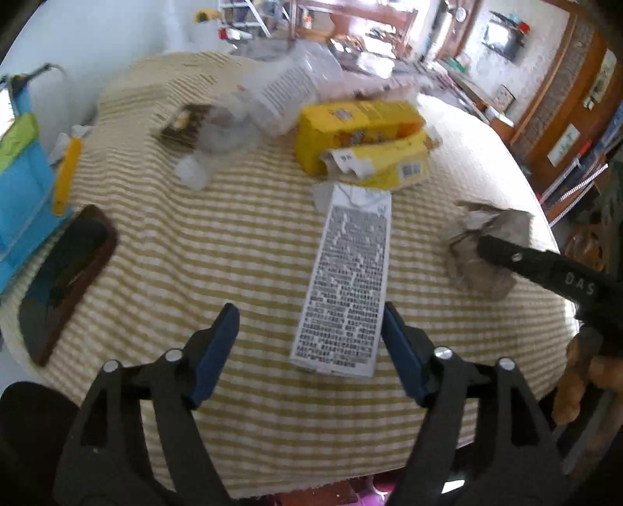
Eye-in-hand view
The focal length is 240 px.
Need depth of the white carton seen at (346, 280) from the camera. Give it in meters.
roughly 0.115 m

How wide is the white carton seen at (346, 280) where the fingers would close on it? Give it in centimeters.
roughly 3.8 cm

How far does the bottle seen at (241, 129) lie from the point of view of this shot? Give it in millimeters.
roughly 170 mm

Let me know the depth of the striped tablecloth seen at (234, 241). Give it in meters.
roughly 0.179 m

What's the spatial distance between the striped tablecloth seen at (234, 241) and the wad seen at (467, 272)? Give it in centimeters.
roughly 19.2 cm

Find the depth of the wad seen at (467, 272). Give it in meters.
roughly 0.169 m

